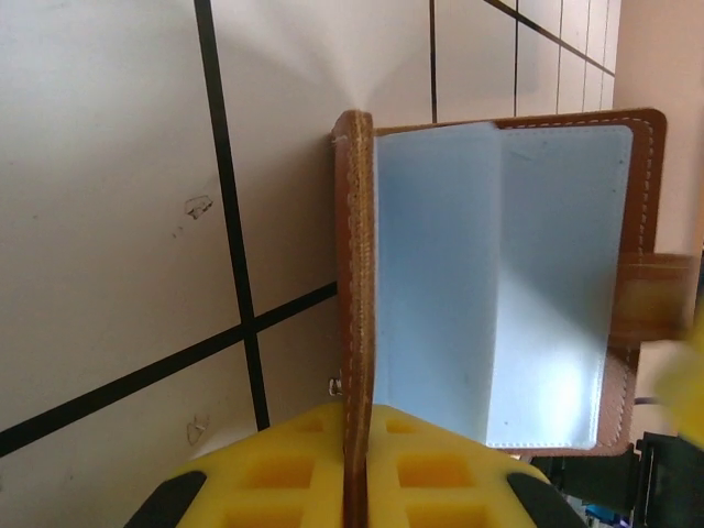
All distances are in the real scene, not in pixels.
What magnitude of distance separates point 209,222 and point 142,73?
30mm

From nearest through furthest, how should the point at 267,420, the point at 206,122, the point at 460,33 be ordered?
the point at 206,122
the point at 267,420
the point at 460,33

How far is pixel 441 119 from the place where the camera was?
171 mm

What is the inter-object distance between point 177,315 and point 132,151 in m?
0.032

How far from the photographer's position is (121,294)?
0.255ft

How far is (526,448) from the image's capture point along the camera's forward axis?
126 mm

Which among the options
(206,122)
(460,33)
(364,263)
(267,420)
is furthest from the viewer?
(460,33)

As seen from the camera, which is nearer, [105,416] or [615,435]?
[105,416]

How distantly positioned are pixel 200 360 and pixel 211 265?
20 mm

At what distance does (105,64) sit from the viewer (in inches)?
2.83

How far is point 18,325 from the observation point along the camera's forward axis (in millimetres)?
66

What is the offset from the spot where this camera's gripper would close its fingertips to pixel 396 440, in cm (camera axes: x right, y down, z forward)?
(0.7, -0.5, -2.0)

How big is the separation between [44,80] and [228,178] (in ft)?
0.118

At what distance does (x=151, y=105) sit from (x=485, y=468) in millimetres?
84

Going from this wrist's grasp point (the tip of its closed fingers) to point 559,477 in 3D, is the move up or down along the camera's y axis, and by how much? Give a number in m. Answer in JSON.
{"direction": "down", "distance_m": 0.158}

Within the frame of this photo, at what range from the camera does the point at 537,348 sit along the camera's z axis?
11.6 cm

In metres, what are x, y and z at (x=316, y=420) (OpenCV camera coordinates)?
(-0.006, 0.029, 0.082)

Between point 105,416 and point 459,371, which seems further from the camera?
point 459,371

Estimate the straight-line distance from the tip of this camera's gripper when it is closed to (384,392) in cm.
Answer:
2.1

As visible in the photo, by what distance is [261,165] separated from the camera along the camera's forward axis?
101mm

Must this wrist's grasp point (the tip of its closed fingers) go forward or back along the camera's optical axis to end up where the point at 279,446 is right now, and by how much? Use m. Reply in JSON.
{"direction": "back", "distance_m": 0.021}

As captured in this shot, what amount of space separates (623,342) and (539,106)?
0.693 feet

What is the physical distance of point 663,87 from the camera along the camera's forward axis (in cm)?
54.0

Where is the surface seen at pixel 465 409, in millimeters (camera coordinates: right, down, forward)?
(30, 38, 114)

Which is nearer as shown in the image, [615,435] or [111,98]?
[111,98]

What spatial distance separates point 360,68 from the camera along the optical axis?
127 mm

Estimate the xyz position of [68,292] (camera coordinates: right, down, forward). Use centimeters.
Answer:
(-4.6, 0.4, 7.1)
